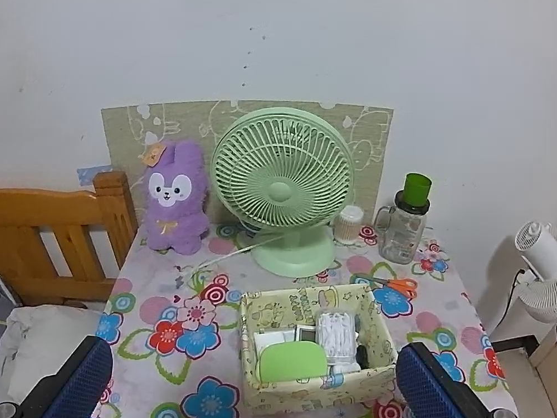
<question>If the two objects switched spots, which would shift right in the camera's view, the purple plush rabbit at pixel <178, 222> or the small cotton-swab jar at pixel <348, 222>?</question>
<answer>The purple plush rabbit.</answer>
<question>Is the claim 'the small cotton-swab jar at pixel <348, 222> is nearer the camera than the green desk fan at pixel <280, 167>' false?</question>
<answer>Yes.</answer>
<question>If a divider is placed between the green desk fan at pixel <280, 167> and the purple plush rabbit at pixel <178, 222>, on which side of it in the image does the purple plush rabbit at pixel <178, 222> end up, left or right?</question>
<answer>Left.</answer>
